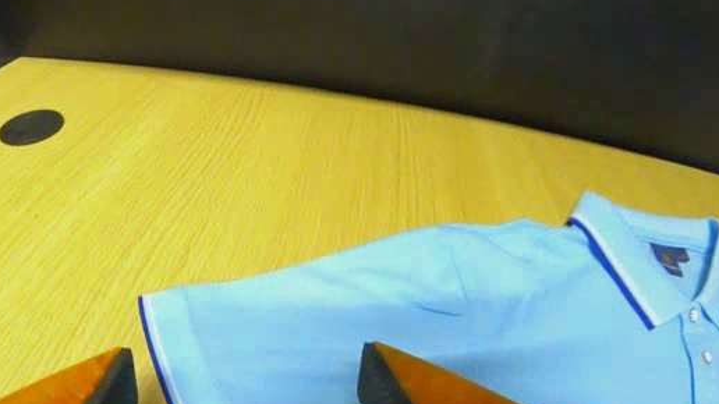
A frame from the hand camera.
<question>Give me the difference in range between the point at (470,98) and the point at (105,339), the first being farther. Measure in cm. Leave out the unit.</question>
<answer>20.2</answer>
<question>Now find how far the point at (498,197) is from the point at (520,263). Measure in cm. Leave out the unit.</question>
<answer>6.9</answer>
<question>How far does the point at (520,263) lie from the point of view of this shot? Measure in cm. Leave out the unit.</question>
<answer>21.8</answer>
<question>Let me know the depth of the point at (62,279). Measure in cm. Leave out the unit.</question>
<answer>16.2</answer>
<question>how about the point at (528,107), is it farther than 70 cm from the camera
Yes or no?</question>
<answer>No</answer>
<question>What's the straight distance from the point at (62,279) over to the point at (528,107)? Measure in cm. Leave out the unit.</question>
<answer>35.6</answer>
